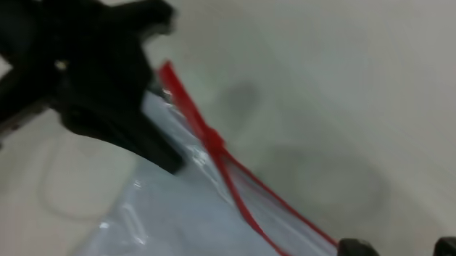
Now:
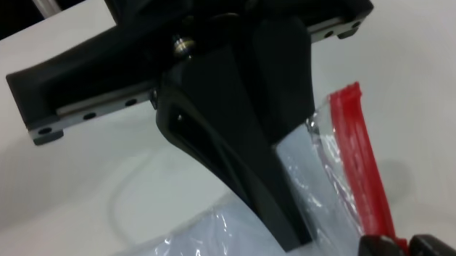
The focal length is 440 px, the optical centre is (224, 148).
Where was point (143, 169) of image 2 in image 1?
[56, 154]
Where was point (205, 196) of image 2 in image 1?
[110, 161]
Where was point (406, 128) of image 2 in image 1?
[247, 71]
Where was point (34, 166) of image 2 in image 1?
out of view
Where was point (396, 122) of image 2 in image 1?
[239, 68]
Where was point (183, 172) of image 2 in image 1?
[89, 147]
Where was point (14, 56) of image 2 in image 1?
out of view
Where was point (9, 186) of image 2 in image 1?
out of view
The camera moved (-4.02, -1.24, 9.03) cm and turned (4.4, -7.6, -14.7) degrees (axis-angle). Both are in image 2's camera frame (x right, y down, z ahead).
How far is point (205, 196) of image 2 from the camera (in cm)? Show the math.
In image 1: (110, 161)
Lens distortion: small
Corrected for the turn = (110, 161) rotated by (-4.4, 7.6, 14.7) degrees = (166, 172)
Shift in x = 166 − 205 = -39 px
Pixels from centre = 166 − 224 = -58 px
Depth = (focal length × move right − pixels from centre × move ahead) ÷ shift = (440 × (-4.02) − (-58) × 9.03) ÷ (-39) = (-1768.8 − (-523.74)) ÷ (-39) = -1245.06 ÷ (-39) = 31.9 cm
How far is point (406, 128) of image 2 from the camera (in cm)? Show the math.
In image 1: (247, 71)
Lens distortion: small
Corrected for the turn = (247, 71) rotated by (-4.4, 7.6, 14.7) degrees = (320, 120)
Shift in x = 320 − 406 = -86 px
Pixels from centre = 320 − 224 = 96 px
Depth = (focal length × move right − pixels from centre × move ahead) ÷ shift = (440 × (-4.02) − 96 × 9.03) ÷ (-86) = (-1768.8 − 866.88) ÷ (-86) = -2635.68 ÷ (-86) = 30.6 cm
